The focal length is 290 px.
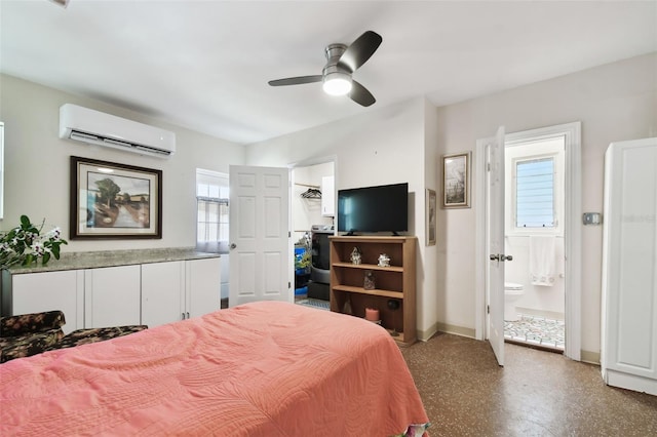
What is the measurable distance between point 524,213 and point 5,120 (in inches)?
232

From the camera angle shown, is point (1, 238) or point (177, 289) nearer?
point (1, 238)

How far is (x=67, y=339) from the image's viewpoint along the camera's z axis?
1761 mm

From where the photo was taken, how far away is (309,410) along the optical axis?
933mm

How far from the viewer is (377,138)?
3.42 meters

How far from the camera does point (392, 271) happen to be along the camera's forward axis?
3145 millimetres

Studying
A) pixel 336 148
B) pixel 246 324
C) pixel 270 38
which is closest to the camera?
pixel 246 324

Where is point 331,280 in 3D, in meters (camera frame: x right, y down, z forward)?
(0.03, 0.76, 3.51)

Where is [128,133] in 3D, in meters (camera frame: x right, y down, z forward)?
(-2.16, -0.92, 3.12)

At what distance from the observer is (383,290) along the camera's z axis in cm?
320

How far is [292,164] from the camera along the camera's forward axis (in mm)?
4258

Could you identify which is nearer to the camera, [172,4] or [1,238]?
[172,4]

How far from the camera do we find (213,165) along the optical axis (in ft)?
14.1

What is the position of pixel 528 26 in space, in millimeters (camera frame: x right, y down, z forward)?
(1380, -1330, 1991)

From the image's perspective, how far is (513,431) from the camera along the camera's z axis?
164 cm

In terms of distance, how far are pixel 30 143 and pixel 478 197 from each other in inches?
174

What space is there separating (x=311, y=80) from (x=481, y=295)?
264 cm

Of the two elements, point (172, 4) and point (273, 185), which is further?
point (273, 185)

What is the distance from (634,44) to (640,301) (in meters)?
1.92

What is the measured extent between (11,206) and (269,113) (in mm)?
2599

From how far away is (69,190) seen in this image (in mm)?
2922

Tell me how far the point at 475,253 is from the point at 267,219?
266cm

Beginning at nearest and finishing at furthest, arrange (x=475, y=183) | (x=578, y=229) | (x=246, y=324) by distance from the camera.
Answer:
1. (x=246, y=324)
2. (x=578, y=229)
3. (x=475, y=183)
